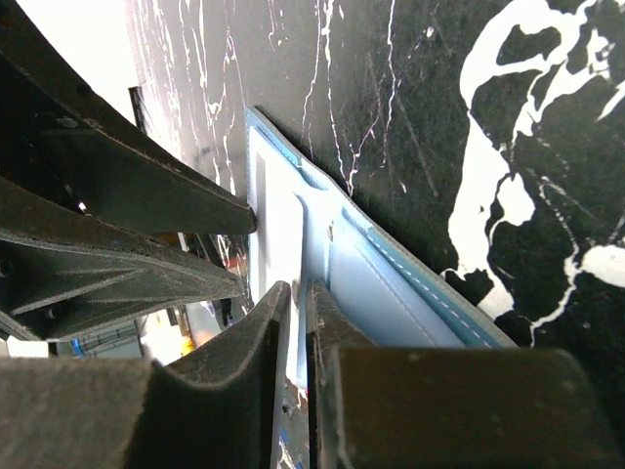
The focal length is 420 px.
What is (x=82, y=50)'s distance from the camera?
0.551 metres

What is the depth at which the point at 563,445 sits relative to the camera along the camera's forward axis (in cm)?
2.9

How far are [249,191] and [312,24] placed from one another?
0.289ft

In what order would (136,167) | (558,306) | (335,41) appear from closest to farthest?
(558,306)
(335,41)
(136,167)

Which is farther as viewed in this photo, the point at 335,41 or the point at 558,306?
the point at 335,41

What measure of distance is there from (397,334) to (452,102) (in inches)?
2.24

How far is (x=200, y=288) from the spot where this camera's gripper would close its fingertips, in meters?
0.040

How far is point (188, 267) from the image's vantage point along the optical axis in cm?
15.2

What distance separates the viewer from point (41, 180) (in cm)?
16.1

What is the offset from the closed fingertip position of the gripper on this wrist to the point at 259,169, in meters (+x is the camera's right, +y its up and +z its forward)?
(-0.016, 0.046, 0.027)

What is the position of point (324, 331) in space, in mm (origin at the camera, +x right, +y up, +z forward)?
(3, -22, 94)

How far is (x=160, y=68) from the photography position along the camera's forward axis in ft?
1.210

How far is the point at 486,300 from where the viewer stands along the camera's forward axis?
84 millimetres

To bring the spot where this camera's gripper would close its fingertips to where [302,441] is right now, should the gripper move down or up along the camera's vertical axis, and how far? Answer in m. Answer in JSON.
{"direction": "down", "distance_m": 0.104}

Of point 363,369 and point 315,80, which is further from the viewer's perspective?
point 315,80

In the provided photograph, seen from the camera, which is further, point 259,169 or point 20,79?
point 259,169

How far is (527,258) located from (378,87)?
51 mm

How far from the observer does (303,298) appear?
15.5 cm

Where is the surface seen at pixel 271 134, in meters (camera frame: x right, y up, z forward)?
(-0.015, 0.037, 0.158)

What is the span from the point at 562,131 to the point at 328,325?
0.061m

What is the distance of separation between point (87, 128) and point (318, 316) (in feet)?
0.358

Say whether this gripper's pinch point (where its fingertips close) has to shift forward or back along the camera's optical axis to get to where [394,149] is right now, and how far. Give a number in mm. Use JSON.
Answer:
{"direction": "back", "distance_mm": 50}

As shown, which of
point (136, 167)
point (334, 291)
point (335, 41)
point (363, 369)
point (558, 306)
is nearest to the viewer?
point (363, 369)

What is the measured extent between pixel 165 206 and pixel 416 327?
0.121 m

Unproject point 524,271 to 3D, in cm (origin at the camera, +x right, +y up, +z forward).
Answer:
(3.8, -0.6, 7.4)

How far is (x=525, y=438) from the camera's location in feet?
0.096

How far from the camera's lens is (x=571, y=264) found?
0.215 ft
